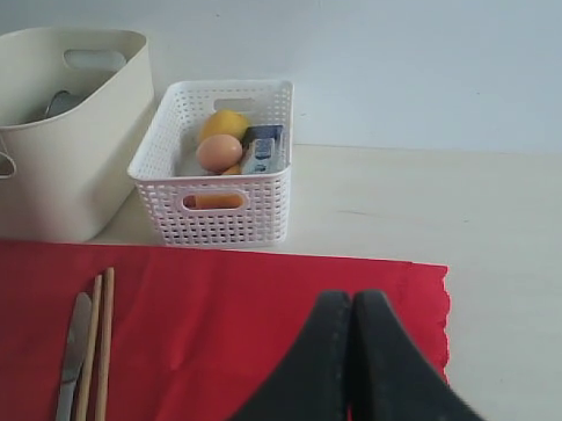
Q: What's the distance from my viewpoint to the yellow lemon @ <225, 121>?
A: Roughly 66.5 cm
Q: I'm about to grab the egg @ <219, 152>. How wide is it?
A: Roughly 5.1 cm
Q: How far is the egg @ <219, 152> from me, looking through this camera?
A: Roughly 62.4 cm
